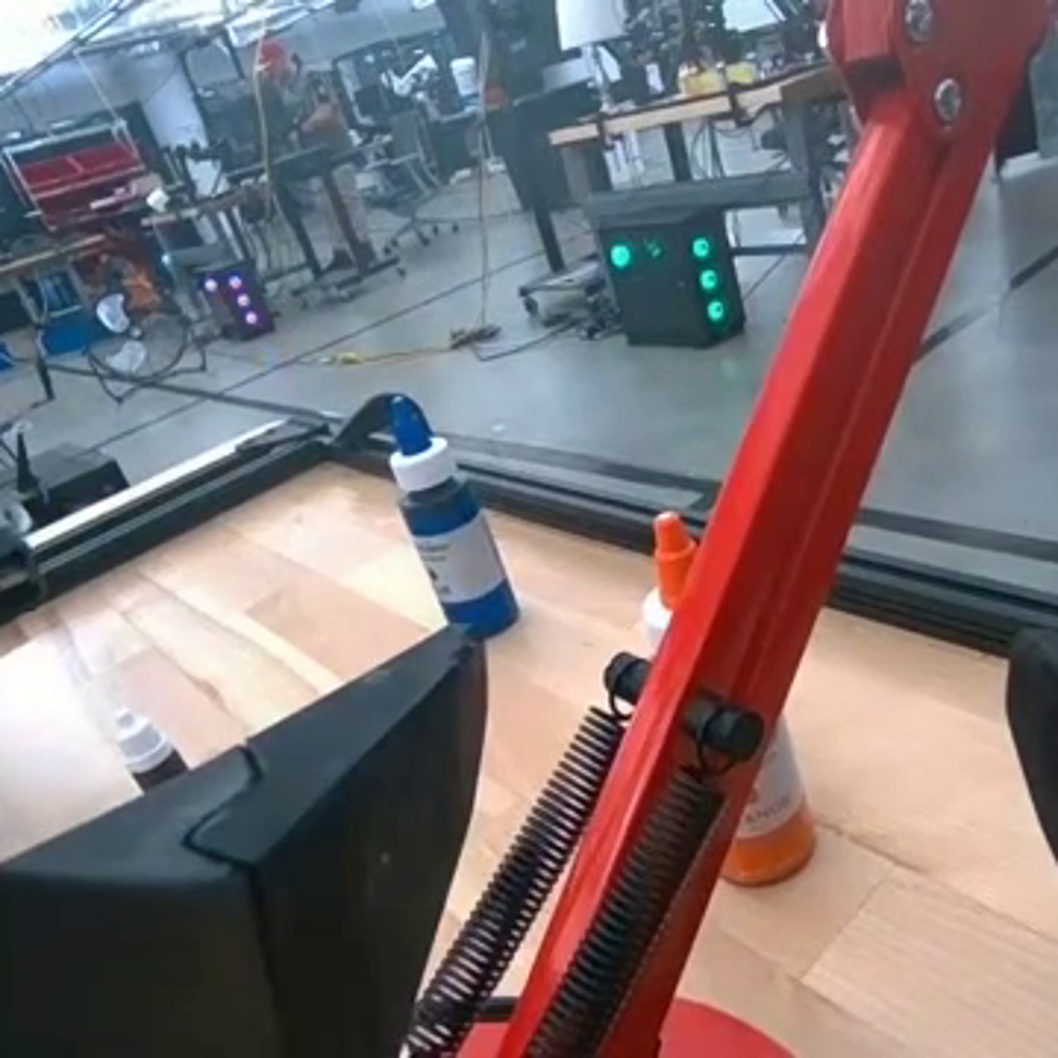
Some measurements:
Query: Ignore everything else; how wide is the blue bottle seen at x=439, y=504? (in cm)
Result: Something like 3 cm.
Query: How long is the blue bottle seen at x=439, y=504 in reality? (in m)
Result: Roughly 0.12 m at its longest.
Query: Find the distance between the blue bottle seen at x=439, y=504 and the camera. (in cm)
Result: Somewhere near 43 cm.
